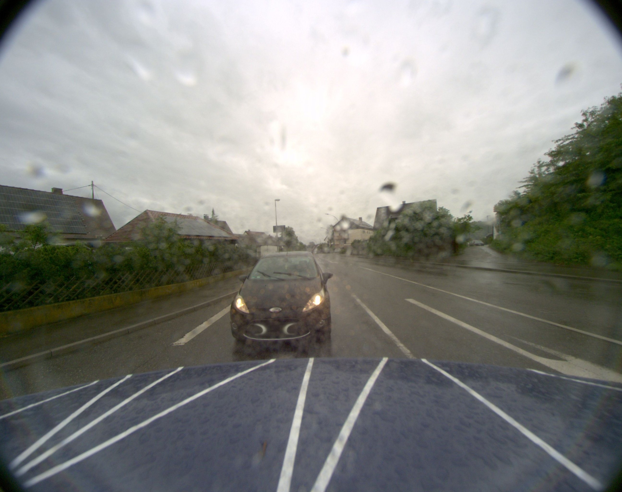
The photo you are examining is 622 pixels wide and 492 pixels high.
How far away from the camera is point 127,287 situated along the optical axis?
648cm

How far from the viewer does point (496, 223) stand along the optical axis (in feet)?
101

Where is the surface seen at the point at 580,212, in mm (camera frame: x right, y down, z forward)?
(17317, -2284, 14122)

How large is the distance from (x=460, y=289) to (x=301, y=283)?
6.50 metres

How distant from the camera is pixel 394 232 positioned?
83.2 feet

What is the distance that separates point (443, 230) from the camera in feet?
65.6

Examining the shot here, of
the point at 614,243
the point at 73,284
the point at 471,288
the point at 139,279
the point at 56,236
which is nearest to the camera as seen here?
the point at 73,284

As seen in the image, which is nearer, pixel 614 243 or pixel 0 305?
pixel 0 305

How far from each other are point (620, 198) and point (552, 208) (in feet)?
18.6

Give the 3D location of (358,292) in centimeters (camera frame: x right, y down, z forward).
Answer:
(162, 157, 770)

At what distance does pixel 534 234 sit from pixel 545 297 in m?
12.7

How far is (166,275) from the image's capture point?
7.40 meters

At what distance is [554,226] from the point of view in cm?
1457

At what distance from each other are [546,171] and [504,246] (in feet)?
20.4

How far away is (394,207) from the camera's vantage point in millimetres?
40752

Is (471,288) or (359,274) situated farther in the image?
(359,274)

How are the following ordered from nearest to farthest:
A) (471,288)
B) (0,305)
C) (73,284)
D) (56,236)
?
1. (0,305)
2. (73,284)
3. (471,288)
4. (56,236)

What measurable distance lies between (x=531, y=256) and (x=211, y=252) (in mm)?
18540

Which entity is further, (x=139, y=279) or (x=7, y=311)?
(x=139, y=279)

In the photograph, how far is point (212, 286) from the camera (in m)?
9.55

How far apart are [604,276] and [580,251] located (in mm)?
1370

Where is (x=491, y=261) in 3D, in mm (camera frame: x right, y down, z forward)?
(12169, 911, 14842)

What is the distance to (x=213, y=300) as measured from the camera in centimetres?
711
